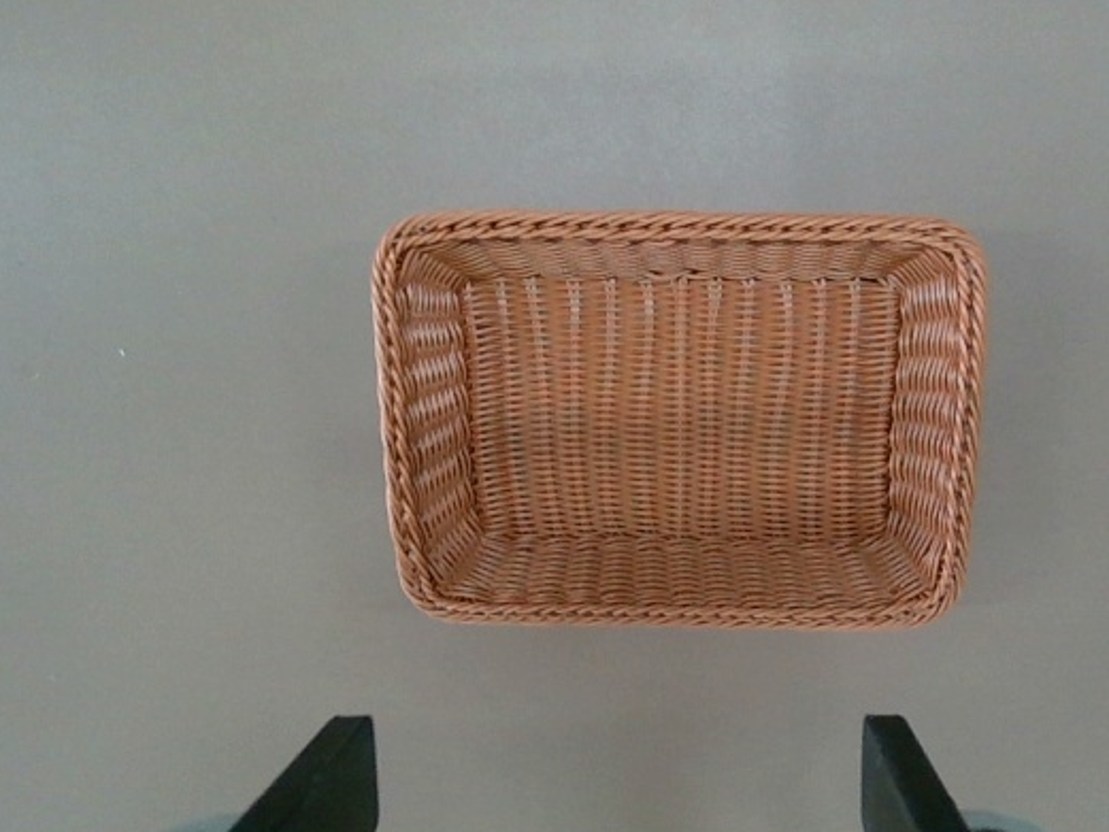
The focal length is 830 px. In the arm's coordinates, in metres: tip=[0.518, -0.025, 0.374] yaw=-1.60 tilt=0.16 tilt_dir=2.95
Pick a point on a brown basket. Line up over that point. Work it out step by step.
Brown basket: pixel (658, 418)
Spot straight below the gripper: (671, 375)
Offset right in the image ~ -0.009 m
Offset up in the image ~ -0.027 m
Image right, in the arm's axes = (cos(yaw), sin(yaw)) = (cos(-1.60), sin(-1.60)) = (-0.029, -1.000)
Image up, in the arm's axes = (-sin(yaw), cos(yaw)) = (1.000, -0.029)
Move = offset right * image right + offset up * image up = -0.009 * (-0.029, -1.000) + (-0.027) * (1.000, -0.029) = (-0.027, 0.010) m
Target = tip + move = (0.518, -0.025) + (-0.027, 0.010) = (0.491, -0.015) m
Length of the move = sqrt((-0.027)**2 + 0.010**2) = 0.029 m
Already lined up (within 0.02 m)? 0.029 >= 0.02, so no
